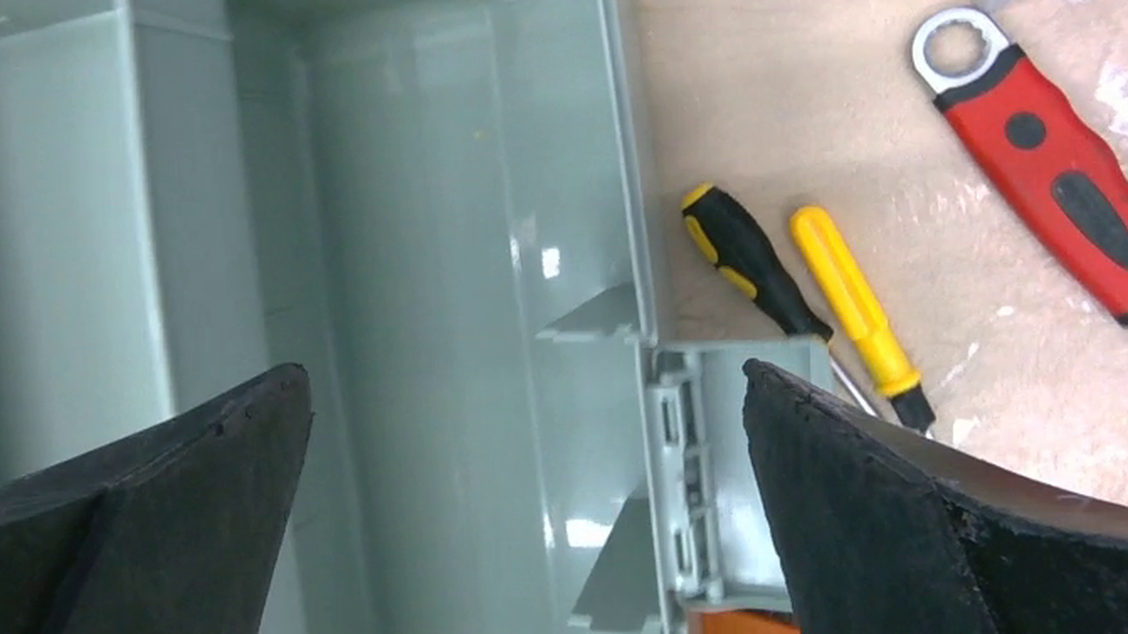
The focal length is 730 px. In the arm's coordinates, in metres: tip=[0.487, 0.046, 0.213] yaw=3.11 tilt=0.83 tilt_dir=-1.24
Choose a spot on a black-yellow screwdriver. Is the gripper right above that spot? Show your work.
Black-yellow screwdriver: pixel (730, 237)
Spot straight below the gripper: (629, 325)
Gap right in the picture ≈ 0.022 m
Gap up in the picture ≈ 0.026 m
Picture right, in the arm's axes = (cos(yaw), sin(yaw)) = (cos(3.11), sin(3.11)) = (-1.000, 0.032)
Picture up, in the arm's axes = (-sin(yaw), cos(yaw)) = (-0.032, -1.000)
Move = gap right × picture right + gap up × picture up = 0.022 × (-1.000, 0.032) + 0.026 × (-0.032, -1.000) = (-0.023, -0.025) m
New position = tip + move = (0.487, 0.046) + (-0.023, -0.025) = (0.464, 0.021) m
Distance to move = √((-0.023)² + (-0.025)²) = 0.034 m
Lined up (within 0.02 m)? 0.034 ≥ 0.02, so no
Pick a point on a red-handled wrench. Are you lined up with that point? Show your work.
Red-handled wrench: pixel (1046, 160)
Spot straight below the gripper: (629, 325)
Gap right in the picture ≈ 0.133 m
Gap up in the picture ≈ 0.055 m
Picture right, in the arm's axes = (cos(yaw), sin(yaw)) = (cos(3.11), sin(3.11)) = (-1.000, 0.032)
Picture up, in the arm's axes = (-sin(yaw), cos(yaw)) = (-0.032, -1.000)
Move = gap right × picture right + gap up × picture up = 0.133 × (-1.000, 0.032) + 0.055 × (-0.032, -1.000) = (-0.135, -0.051) m
New position = tip + move = (0.487, 0.046) + (-0.135, -0.051) = (0.352, -0.005) m
Distance to move = √((-0.135)² + (-0.051)²) = 0.144 m
Lined up (within 0.02 m)? 0.144 ≥ 0.02, so no
